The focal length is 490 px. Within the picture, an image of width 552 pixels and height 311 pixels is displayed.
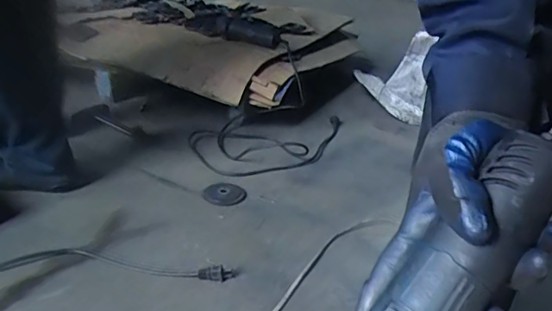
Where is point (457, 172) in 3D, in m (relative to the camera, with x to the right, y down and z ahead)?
(0.118, 0.011, 0.320)

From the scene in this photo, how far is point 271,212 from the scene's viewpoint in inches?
43.05

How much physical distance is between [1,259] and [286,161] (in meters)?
0.694

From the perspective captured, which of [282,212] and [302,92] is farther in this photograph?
[302,92]

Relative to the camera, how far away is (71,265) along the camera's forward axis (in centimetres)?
89.8

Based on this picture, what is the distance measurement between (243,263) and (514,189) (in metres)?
0.649

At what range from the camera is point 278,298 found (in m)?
0.835

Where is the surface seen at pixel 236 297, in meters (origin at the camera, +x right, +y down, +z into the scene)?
(-0.066, 0.239, 0.833)

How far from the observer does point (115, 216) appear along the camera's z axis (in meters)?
1.082

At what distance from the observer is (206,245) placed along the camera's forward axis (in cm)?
96.1

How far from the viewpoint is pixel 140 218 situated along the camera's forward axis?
42.20 inches

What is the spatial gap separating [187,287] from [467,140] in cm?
63.3

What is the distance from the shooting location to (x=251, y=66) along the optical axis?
1.456 metres

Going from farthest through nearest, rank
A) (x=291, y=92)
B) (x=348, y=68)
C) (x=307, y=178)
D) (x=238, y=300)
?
(x=348, y=68)
(x=291, y=92)
(x=307, y=178)
(x=238, y=300)

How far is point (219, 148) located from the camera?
139.2cm

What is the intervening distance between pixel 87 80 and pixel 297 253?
1.060m

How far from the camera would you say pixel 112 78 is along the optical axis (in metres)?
1.649

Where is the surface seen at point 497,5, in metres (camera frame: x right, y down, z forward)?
(0.178, -0.120, 0.396)

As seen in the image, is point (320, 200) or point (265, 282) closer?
point (265, 282)

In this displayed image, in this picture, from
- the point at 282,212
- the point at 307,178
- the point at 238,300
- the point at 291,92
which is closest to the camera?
the point at 238,300

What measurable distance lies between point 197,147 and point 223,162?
0.427 ft

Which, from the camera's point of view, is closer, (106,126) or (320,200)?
(320,200)

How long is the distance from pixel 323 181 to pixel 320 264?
34.9 cm
